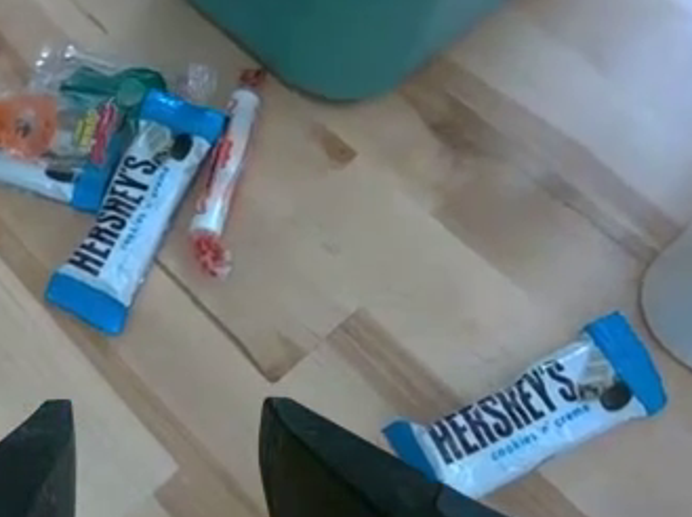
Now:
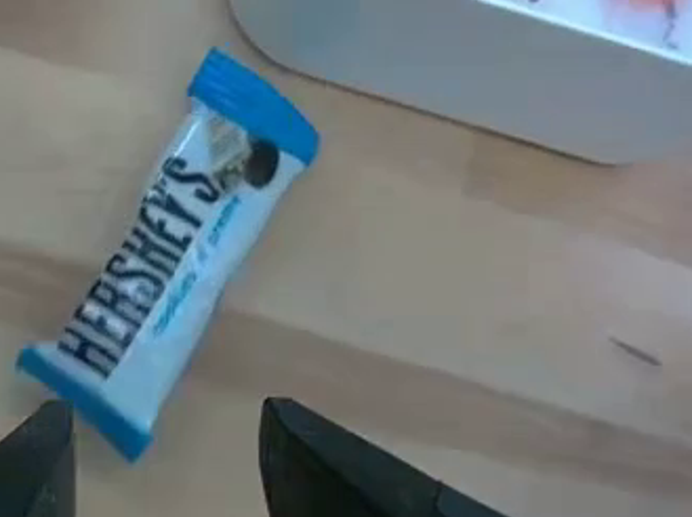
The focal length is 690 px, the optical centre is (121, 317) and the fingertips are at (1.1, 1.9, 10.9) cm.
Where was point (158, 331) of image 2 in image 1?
[496, 456]
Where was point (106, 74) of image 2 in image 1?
[526, 292]
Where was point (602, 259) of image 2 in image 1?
out of view
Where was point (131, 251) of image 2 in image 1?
[501, 400]
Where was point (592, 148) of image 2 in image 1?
out of view
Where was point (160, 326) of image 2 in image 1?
[498, 454]
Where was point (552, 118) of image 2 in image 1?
out of view
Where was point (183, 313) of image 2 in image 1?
[518, 455]
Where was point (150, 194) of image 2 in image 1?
[529, 374]
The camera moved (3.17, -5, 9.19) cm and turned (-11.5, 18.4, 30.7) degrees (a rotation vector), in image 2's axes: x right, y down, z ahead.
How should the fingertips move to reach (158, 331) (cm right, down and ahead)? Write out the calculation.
Match in image 1: (496, 456)
Lens distortion: small
Corrected for the turn = (496, 456) rotated by (11.5, -18.4, -30.7) degrees = (235, 180)
Disparity in y = 180 - 331 = -151 px
Pixels from centre = 180 - 317 = -137 px
Depth = (focal length * move down - pixels from centre * move ahead) / disparity = (690 * (-5) - (-137) * 9.19) / (-151) = (-3450 - (-1259.03)) / (-151) = -2190.97 / (-151) = 14.5 cm
Right of the camera = (x - centre x) * depth / focal length = (158 - 121) * 14.5 / 690 = 0.8 cm
Down from the camera = (y - centre y) * depth / focal length = (331 - 317) * 14.5 / 690 = 0.3 cm
From the fingertips = (right, down, depth) - fingertips = (0.8, 0.3, 14.5) - (1.1, 1.9, 10.9) = (-0.3, -1.6, 3.6) cm
Between the fingers? no
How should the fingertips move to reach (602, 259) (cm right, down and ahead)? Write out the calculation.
Match in image 1: out of view, so can't triangulate
Depth by eye ≈ 16.7 cm
Right of the camera ≈ 11.8 cm
Down from the camera ≈ -1.4 cm
From the fingertips = (right, down, depth) - fingertips = (11.8, -1.4, 16.7) - (1.1, 1.9, 10.9) = (10.7, -3.3, 5.8) cm
Between the fingers? no
